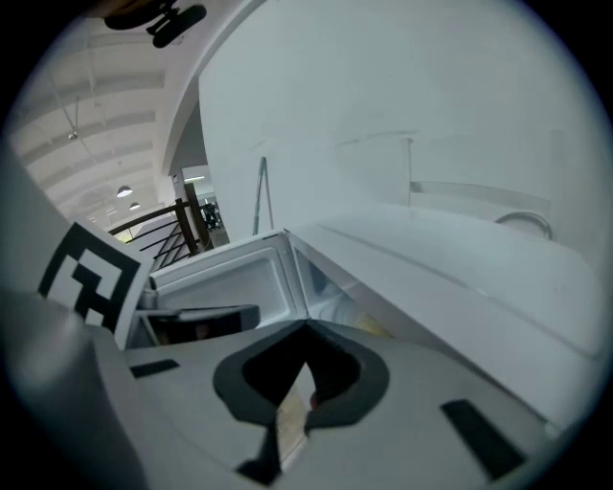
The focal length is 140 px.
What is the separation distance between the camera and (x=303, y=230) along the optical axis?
0.730ft

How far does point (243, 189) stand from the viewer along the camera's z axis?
83.3 centimetres

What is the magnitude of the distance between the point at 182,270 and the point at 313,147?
0.56m

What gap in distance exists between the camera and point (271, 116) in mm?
524

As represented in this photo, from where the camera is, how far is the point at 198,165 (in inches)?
129.45

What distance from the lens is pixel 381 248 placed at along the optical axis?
12.5cm

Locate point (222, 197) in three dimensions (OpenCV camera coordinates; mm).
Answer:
(-692, -382, 1032)

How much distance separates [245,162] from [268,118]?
0.29 meters

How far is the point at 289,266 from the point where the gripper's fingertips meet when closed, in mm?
171

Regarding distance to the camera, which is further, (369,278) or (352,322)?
(352,322)

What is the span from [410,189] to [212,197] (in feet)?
21.00

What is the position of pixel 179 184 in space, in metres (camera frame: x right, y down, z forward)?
(-3.643, -1.719, 3.095)

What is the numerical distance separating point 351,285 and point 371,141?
48.8 centimetres

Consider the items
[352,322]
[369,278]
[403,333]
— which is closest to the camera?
[403,333]

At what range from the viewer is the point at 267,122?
0.55 meters

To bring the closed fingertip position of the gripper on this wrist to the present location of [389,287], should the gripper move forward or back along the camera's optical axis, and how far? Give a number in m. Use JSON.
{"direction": "back", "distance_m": 0.027}

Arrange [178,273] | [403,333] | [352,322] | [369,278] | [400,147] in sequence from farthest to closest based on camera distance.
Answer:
[400,147] → [352,322] → [178,273] → [369,278] → [403,333]

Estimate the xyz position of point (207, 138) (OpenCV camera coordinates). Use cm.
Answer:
(-81.4, -85.8, 86.1)

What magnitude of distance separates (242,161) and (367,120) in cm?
69.7

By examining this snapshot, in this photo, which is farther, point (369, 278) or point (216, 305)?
point (216, 305)

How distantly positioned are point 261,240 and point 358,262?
17.5cm

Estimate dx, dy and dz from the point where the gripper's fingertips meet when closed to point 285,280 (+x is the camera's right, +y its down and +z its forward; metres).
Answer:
(-0.039, 0.019, 0.175)

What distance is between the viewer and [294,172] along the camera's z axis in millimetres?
591

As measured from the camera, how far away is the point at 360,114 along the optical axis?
35.9 centimetres

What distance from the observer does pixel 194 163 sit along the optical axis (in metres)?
3.18

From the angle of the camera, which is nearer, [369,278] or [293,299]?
[369,278]

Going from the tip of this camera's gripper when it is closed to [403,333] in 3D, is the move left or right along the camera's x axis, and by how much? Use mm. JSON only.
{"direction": "right", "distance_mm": 60}
